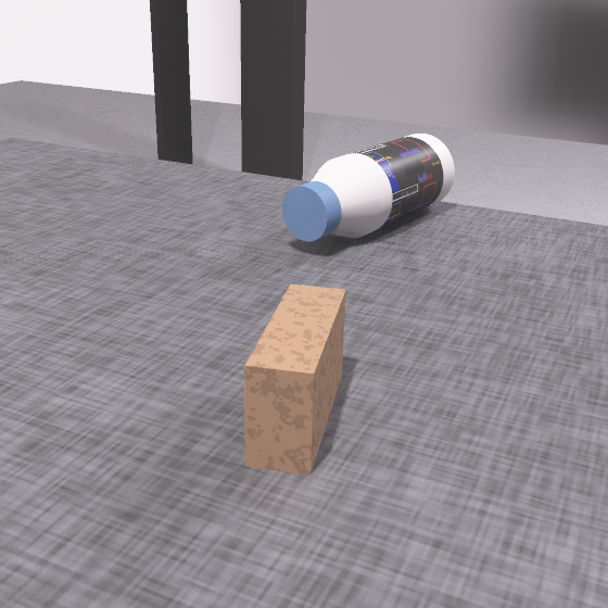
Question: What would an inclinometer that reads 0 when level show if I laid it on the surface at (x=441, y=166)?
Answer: 68°.

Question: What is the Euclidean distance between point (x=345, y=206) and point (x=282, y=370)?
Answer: 20cm.

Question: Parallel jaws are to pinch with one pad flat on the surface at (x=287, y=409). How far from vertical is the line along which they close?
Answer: 90°.

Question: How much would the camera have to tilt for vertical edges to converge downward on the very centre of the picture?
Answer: 66°.

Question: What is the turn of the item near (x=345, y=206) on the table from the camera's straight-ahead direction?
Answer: 37°.

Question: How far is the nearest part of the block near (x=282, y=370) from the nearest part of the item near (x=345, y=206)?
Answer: 12cm.

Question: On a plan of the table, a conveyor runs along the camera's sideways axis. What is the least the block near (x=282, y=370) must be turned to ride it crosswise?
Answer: 11°.

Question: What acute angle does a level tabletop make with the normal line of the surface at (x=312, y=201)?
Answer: 0°.

